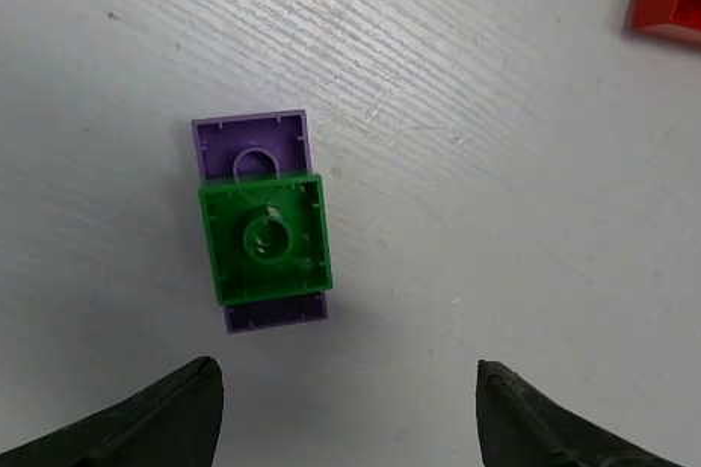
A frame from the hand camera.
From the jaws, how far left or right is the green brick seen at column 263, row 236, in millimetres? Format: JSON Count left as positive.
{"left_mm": 23}
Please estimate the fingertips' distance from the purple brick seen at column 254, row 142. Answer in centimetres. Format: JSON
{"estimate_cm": 7.1}
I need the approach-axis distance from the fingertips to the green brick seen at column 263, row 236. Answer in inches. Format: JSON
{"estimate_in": 1.3}
